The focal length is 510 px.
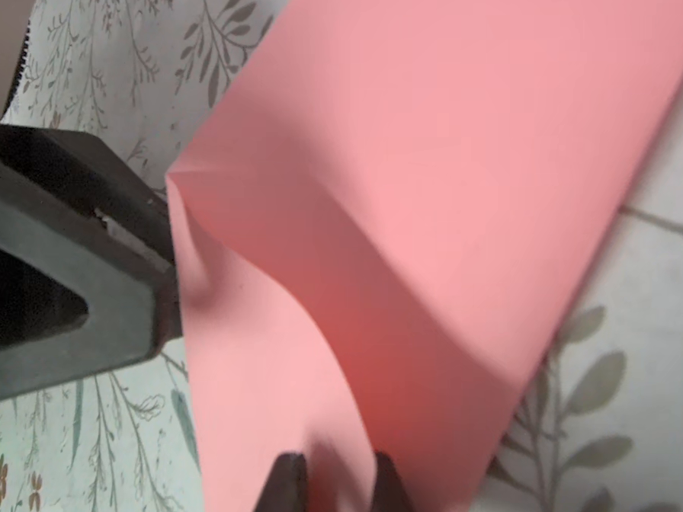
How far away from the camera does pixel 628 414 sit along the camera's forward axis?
76 millimetres

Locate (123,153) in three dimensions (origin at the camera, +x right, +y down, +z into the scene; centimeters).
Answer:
(-8.9, -4.0, 20.3)

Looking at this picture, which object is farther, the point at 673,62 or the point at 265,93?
the point at 265,93

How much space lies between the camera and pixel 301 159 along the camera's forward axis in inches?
4.80

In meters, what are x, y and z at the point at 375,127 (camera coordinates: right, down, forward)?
(0.007, -0.026, 0.108)

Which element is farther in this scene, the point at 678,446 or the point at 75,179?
the point at 75,179

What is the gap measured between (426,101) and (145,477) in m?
0.136

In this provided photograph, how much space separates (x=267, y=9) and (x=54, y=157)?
73 millimetres

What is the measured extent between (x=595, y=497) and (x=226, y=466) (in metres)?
0.075

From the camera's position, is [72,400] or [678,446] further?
[72,400]

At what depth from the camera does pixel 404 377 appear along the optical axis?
9.6 centimetres

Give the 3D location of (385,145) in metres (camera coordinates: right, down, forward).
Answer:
(0.009, -0.022, 0.106)

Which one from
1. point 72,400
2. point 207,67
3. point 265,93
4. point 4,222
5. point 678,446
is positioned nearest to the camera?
point 678,446

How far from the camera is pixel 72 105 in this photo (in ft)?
0.835

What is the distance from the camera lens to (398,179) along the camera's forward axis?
0.103 metres

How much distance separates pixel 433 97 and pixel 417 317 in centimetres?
4.0

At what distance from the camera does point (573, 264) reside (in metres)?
0.081

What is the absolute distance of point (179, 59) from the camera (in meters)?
0.180

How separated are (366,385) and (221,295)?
40 millimetres

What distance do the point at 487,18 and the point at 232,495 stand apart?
0.107m

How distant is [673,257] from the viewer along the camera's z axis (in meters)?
0.073

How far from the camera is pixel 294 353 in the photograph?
0.106 metres

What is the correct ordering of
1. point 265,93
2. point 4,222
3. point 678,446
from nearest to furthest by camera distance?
point 678,446
point 4,222
point 265,93
